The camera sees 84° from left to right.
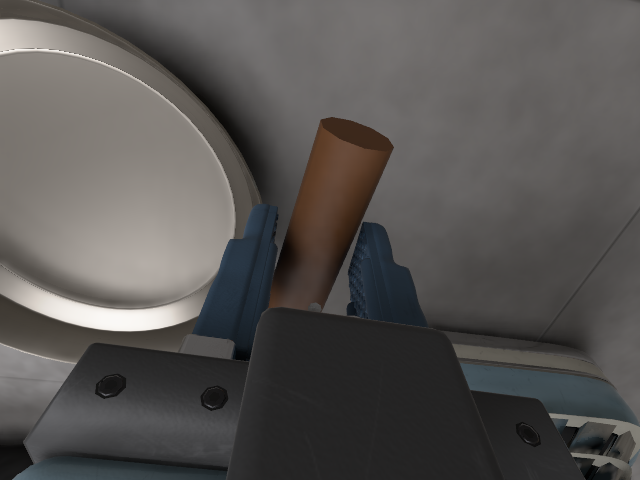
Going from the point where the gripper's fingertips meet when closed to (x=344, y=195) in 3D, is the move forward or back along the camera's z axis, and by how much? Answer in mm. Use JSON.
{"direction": "back", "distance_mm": 41}

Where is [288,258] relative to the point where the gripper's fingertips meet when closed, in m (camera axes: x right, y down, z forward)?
(-0.010, 0.007, -0.019)

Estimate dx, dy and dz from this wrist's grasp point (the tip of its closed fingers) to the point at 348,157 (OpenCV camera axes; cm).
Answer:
(1.1, -2.6, -4.8)

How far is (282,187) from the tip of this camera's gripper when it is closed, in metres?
0.29

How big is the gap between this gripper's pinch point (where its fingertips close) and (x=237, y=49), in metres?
0.29

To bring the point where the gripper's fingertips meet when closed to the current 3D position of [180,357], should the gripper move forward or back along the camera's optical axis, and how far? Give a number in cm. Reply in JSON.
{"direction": "back", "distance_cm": 8.9}

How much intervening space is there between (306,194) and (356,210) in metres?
0.02

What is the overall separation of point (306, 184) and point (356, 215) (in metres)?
0.02

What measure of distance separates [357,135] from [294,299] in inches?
2.73

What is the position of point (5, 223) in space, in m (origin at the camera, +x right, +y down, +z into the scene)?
(-0.395, -0.021, 0.448)

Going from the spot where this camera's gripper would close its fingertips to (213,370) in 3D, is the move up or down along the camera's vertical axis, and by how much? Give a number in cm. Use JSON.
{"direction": "down", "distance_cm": 2.5}

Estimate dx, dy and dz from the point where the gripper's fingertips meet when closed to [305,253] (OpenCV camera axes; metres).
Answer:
(-0.003, 0.005, -0.025)

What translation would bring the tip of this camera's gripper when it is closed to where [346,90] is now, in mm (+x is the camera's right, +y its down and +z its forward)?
(31, -161, 225)

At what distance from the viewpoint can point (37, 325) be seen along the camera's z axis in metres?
0.50

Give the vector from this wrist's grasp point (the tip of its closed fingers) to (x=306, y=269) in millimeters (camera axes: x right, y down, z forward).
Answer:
(-3, 11, -22)

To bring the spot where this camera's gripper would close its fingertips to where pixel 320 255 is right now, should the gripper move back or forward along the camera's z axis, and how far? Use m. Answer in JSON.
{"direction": "back", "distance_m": 0.026}

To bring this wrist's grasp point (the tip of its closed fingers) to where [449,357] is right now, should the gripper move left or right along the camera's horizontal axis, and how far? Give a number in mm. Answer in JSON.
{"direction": "right", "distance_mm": 22}

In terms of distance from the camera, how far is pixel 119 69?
0.36 m

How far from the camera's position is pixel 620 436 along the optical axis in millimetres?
472

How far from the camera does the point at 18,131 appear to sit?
0.39m
